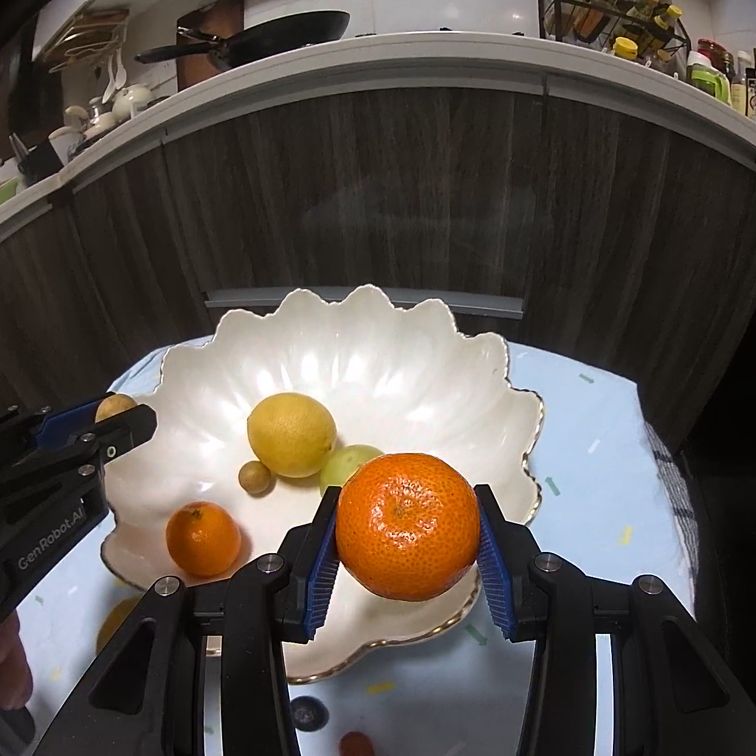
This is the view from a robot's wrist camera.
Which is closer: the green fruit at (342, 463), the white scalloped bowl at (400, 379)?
green fruit
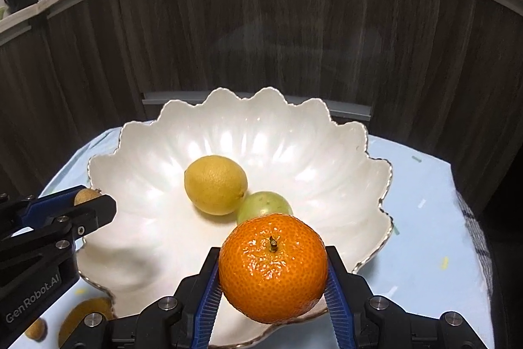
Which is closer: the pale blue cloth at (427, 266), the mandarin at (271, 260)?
mandarin
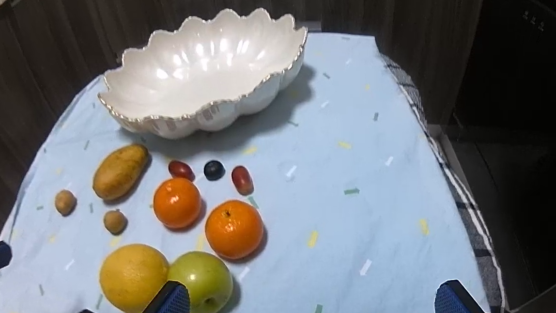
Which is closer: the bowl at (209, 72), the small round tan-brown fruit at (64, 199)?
small round tan-brown fruit
